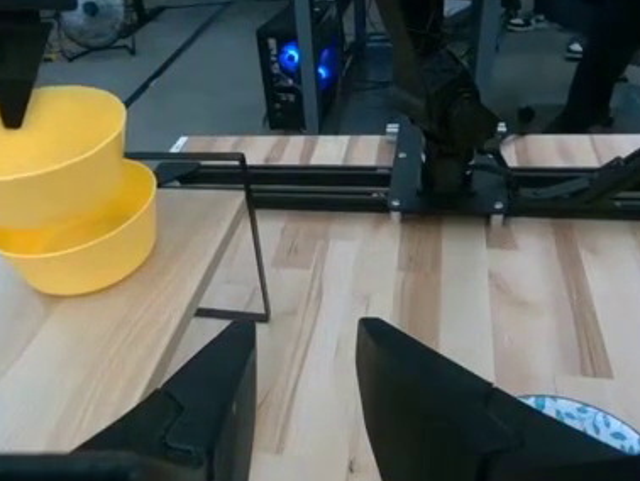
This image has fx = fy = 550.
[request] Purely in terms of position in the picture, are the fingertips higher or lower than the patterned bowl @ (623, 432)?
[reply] The fingertips are higher in the picture.
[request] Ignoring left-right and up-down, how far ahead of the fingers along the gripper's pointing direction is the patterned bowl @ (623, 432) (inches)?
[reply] The patterned bowl @ (623, 432): 7.3 inches.
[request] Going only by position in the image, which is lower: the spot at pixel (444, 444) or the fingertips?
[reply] In the image, the spot at pixel (444, 444) appears lower than the fingertips.
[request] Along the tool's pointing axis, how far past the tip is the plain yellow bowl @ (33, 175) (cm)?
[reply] Around 19.8 centimeters to go.
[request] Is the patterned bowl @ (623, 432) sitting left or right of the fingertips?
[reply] Right, I think.
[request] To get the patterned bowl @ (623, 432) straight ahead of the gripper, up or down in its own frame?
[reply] It's down.
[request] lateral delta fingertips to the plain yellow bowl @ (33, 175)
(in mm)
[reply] It comes to 135 millimeters left.
